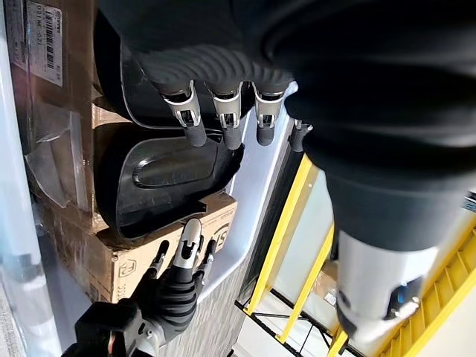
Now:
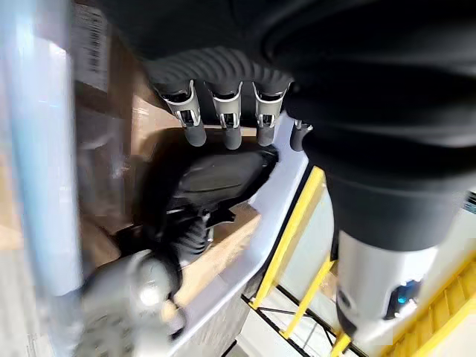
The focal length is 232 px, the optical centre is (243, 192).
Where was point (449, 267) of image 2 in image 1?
[437, 259]
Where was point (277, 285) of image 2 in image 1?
[271, 289]
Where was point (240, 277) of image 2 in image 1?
[222, 272]
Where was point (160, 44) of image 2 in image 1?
on the gripper
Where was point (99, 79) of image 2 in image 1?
[54, 74]
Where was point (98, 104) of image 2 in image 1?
[56, 98]
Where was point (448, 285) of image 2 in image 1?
[437, 277]
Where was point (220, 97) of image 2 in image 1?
on the gripper
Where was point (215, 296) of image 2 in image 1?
hidden
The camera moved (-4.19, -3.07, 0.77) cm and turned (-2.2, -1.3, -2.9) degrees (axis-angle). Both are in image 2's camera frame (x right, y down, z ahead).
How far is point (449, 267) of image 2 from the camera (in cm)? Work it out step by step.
In image 1: (437, 259)
Lens distortion: small
With the camera's turn undone = (437, 259) rotated by (2.2, 1.3, 2.9) degrees = (440, 261)
Disparity in x = 440 - 449 = -9 px, too small to triangulate
Estimated depth: about 123.3 cm
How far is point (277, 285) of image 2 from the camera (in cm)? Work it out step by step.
In image 1: (271, 289)
Lens distortion: small
With the camera's turn undone = (271, 289) rotated by (2.2, 1.3, 2.9) degrees = (271, 280)
Disparity in x = 271 - 277 = -6 px, too small to triangulate
Estimated depth: about 173.8 cm
